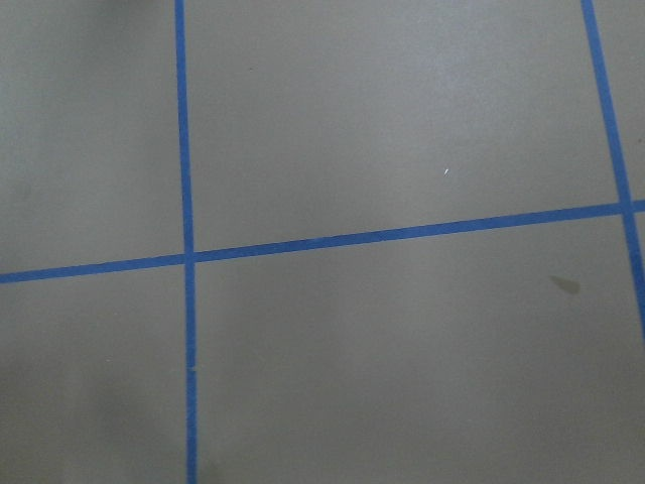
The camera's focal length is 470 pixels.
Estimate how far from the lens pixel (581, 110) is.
42.0 centimetres
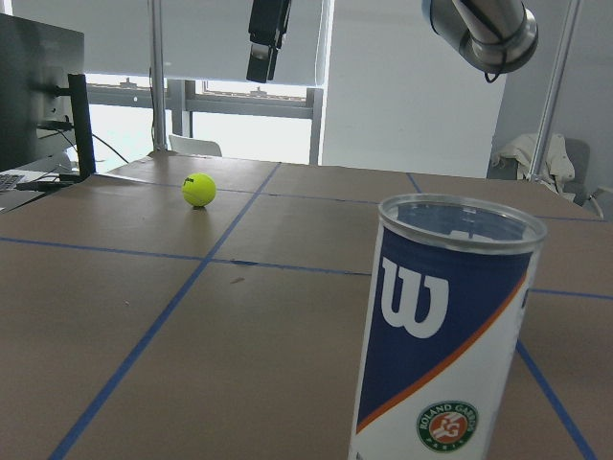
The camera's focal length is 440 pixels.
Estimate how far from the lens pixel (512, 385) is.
40.2 centimetres
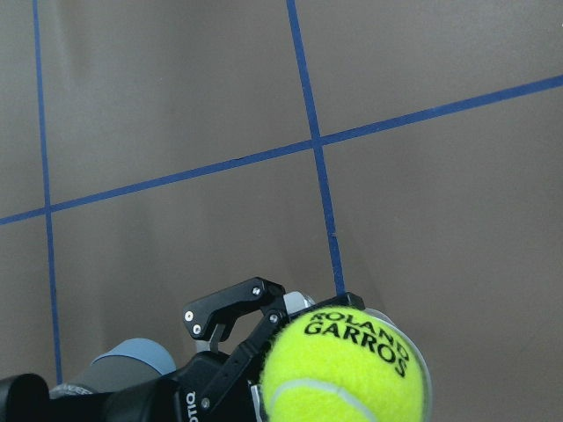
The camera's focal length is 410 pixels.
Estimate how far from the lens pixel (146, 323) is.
50.7 centimetres
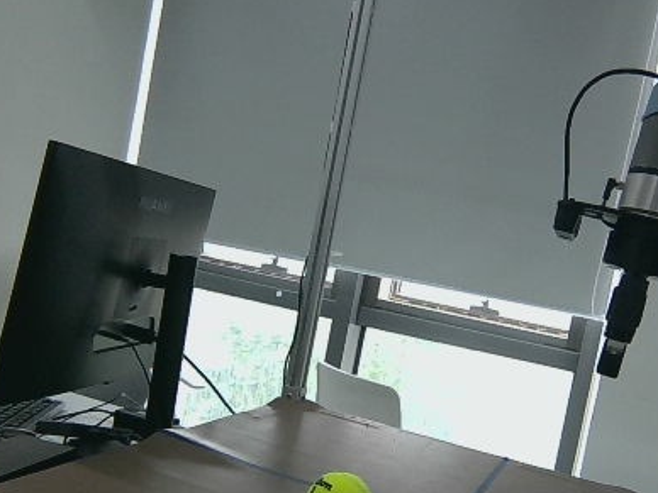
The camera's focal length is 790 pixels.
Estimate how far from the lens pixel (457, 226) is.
253.2 centimetres
